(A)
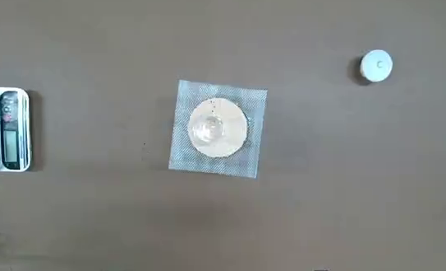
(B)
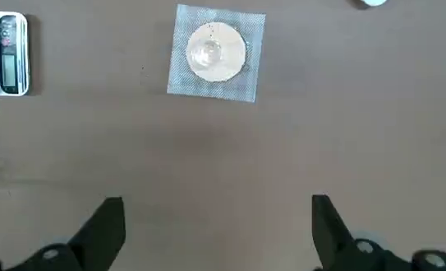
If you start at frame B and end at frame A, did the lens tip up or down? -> up
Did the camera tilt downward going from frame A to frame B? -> yes
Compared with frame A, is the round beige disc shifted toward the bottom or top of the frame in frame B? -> top
